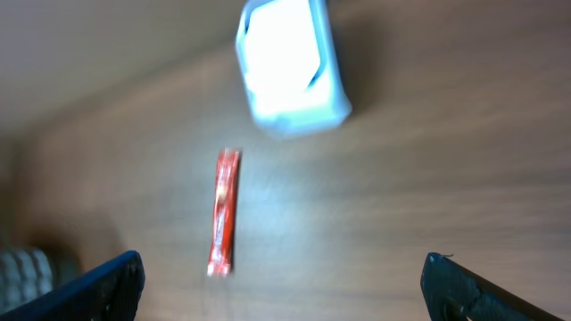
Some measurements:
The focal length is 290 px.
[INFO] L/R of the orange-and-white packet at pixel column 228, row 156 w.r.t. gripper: left
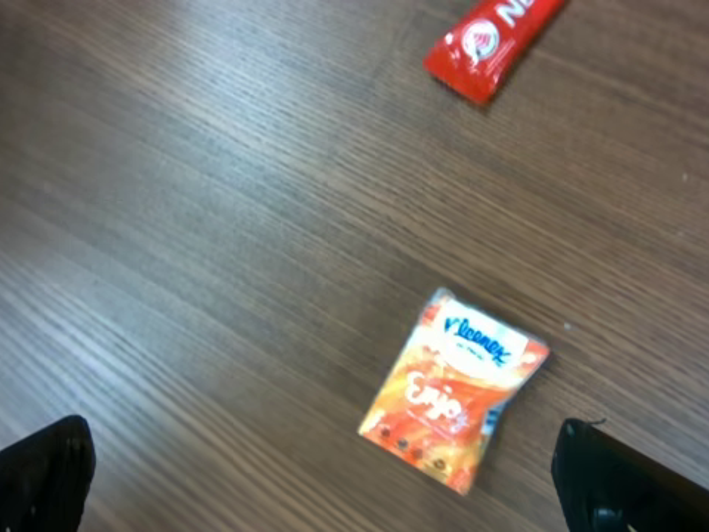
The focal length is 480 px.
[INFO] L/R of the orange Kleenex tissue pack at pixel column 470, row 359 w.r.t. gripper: right
